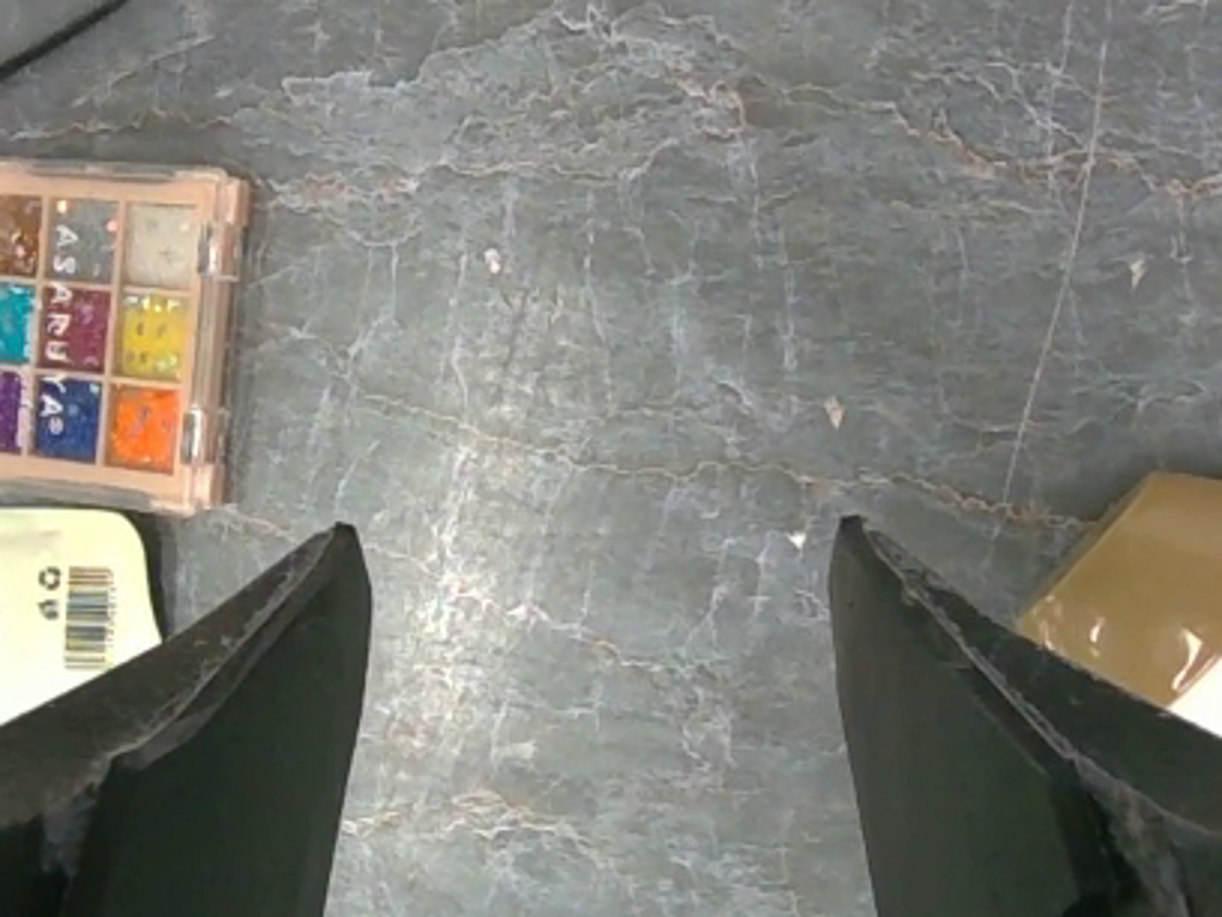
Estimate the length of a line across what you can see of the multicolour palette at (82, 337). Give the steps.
True span ≈ 7.1 cm
Edge pixels: (69, 498), (96, 167)
Span in the image = √((96 − 69)² + (498 − 167)²) = 332 px
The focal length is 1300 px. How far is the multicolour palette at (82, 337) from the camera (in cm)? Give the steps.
Depth = focal length × true span ÷ span in the image = 1300 × 7.1 ÷ 332 = 27.8 cm
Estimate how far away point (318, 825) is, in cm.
12.3
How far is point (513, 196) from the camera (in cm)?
25.5
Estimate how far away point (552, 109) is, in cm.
25.2
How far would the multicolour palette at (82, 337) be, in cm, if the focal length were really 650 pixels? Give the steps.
Depth = focal length × true span ÷ span in the image = 650 × 7.1 ÷ 332 = 13.9 cm
